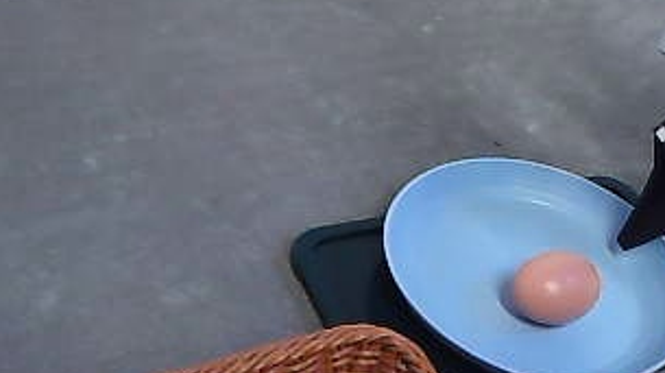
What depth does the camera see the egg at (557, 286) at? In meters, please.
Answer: 0.611 m, roughly.
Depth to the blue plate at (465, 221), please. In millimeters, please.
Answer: Maybe 682 mm.
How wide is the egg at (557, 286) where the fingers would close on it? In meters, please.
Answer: I'd put it at 0.056 m.
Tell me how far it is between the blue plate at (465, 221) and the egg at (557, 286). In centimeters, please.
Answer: Around 9.6 cm, point to point.
